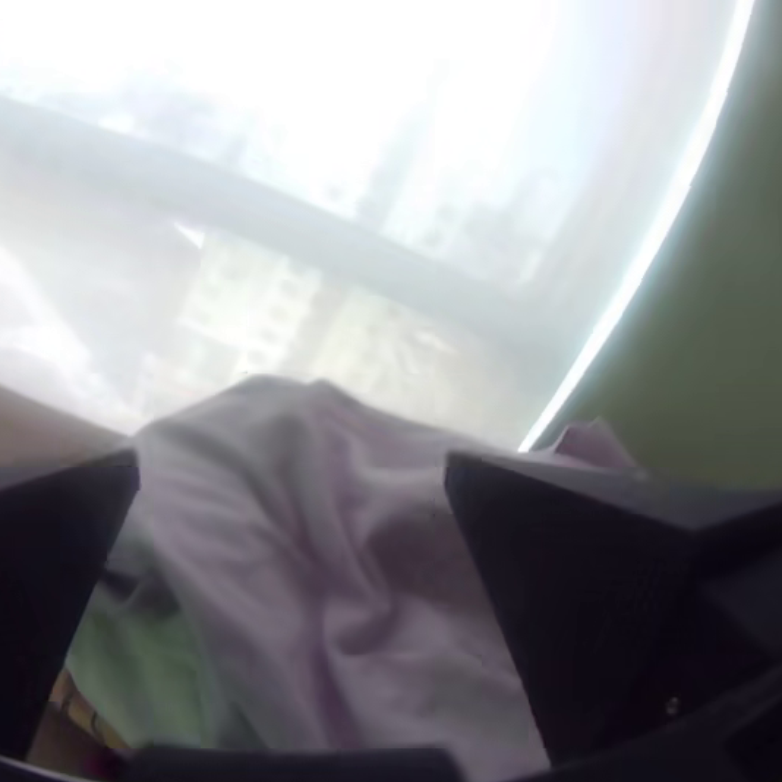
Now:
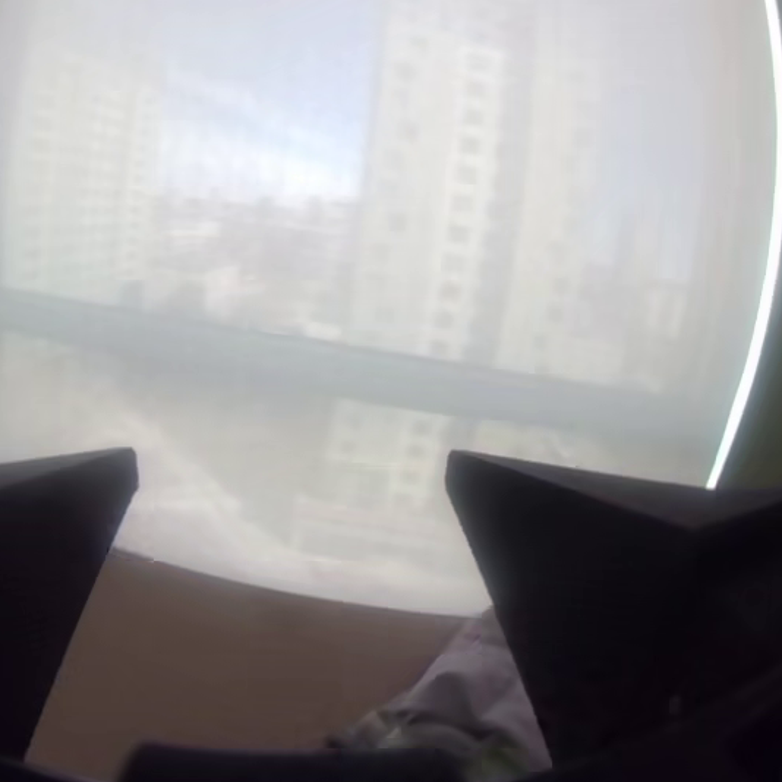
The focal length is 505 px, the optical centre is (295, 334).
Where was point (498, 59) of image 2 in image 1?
out of view
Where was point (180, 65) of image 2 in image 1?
out of view
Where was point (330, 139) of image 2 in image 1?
out of view
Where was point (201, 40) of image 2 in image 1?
out of view
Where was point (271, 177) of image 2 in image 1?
out of view
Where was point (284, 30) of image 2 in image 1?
out of view
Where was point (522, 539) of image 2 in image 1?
on the gripper
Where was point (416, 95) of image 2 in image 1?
out of view
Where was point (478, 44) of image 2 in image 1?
out of view
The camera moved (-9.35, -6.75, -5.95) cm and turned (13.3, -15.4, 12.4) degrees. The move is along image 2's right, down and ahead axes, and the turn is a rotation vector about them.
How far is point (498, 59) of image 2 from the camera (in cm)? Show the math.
In image 1: out of view, so can't triangulate
Depth by eye ~ 48.6 cm
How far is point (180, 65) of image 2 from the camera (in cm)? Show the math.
In image 1: out of view, so can't triangulate
Depth by eye ~ 51.9 cm
